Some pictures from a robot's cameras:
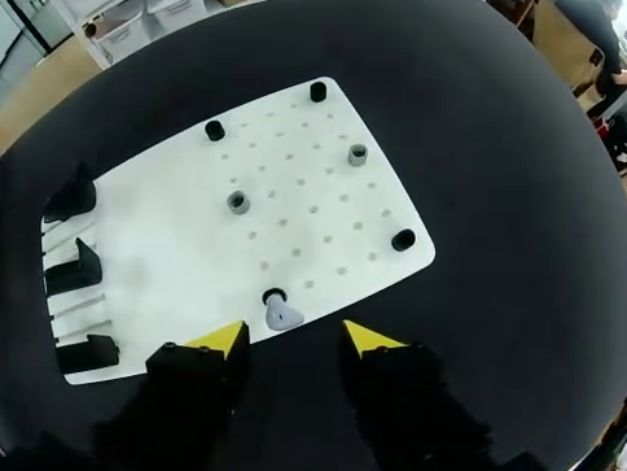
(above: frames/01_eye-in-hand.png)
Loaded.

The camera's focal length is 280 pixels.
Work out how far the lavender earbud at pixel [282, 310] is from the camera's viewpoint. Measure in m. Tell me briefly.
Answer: Estimated at 0.121 meters.
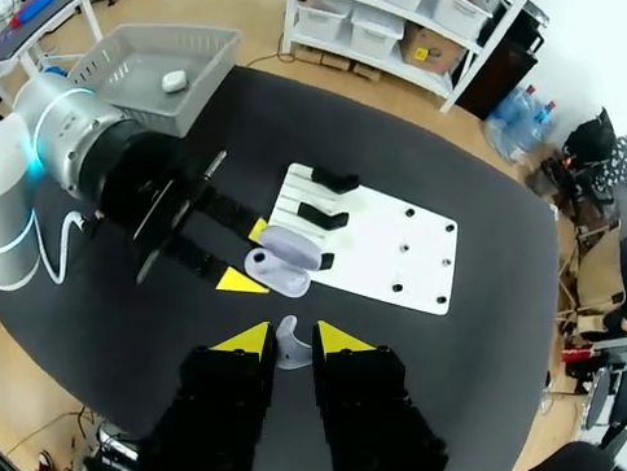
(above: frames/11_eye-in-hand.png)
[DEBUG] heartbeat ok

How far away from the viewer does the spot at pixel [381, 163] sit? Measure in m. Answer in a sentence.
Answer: Its depth is about 0.443 meters.
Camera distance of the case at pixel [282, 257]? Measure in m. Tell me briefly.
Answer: Roughly 0.194 meters.
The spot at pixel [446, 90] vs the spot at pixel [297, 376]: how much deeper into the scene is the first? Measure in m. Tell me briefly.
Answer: By about 1.116 meters.
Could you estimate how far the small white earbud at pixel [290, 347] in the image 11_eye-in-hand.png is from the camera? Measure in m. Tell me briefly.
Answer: 0.104 meters or so.
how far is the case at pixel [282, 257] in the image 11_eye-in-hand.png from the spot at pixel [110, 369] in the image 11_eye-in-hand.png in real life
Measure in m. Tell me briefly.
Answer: About 0.329 meters.
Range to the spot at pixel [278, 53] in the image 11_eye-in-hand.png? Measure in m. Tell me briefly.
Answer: Depth: 1.514 meters.
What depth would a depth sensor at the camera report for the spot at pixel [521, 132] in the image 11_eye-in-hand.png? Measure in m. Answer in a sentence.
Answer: I'd estimate 1.332 meters.
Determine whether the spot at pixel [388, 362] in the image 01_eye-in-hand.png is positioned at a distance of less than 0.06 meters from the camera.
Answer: No.
